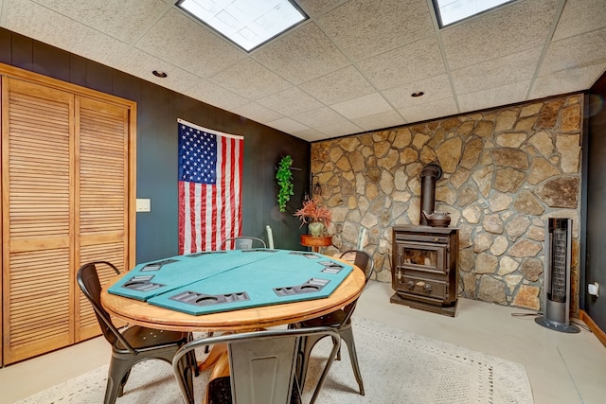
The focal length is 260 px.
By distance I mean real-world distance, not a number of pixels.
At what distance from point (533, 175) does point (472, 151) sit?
67cm

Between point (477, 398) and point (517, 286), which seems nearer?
point (477, 398)

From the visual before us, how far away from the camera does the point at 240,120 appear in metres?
3.59

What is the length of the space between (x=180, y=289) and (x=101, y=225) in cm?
164

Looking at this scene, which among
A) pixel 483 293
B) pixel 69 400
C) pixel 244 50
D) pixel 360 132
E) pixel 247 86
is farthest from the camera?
pixel 360 132

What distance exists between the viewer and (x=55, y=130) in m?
2.08

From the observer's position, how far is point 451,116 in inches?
136

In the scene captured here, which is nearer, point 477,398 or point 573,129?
point 477,398

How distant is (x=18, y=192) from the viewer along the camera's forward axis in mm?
1924

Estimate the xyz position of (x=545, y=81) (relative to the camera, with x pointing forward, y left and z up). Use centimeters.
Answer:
(247, -234, 116)

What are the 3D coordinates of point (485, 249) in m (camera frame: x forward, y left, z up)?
(3.22, -2.28, -0.59)

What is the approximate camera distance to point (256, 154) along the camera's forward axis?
3.84m

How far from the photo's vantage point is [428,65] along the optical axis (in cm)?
220

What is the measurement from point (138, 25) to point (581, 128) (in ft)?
13.7

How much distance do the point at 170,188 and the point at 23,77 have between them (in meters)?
1.37

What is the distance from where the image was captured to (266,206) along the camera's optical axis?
13.2ft

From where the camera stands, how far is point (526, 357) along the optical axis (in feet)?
6.70

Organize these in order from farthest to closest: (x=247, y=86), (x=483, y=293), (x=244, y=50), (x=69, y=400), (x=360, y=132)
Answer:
(x=360, y=132), (x=483, y=293), (x=247, y=86), (x=244, y=50), (x=69, y=400)

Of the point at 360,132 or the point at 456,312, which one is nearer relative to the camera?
the point at 456,312

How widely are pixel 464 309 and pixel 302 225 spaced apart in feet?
8.78

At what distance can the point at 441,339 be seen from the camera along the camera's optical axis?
2.31 m

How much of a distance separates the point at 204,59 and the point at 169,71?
17.8 inches

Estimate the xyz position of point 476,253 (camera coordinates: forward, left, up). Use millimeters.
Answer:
(3273, -2212, -651)
